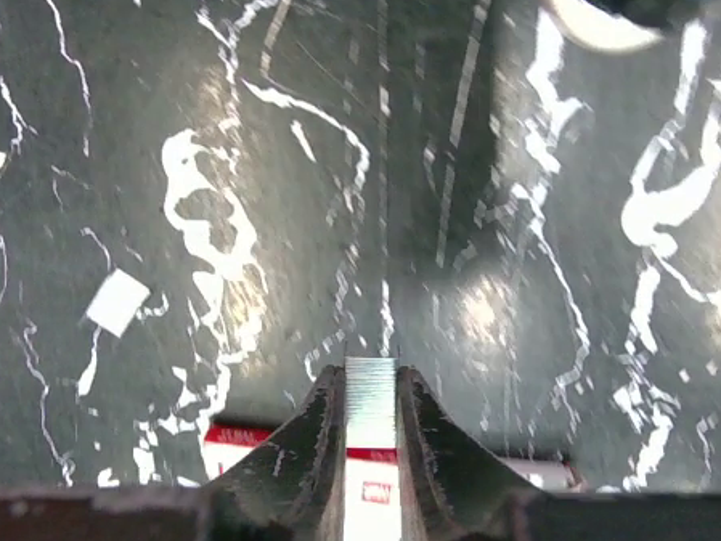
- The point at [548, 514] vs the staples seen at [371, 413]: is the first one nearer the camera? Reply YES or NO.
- YES
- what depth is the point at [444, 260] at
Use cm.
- 18.4 cm from the camera.
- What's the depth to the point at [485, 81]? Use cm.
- I'd estimate 16.5 cm.
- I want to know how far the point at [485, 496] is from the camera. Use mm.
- It's roughly 74 mm from the lens.
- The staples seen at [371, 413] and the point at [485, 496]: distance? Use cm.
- approx 7.9 cm
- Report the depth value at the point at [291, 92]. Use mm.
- That's 172 mm.
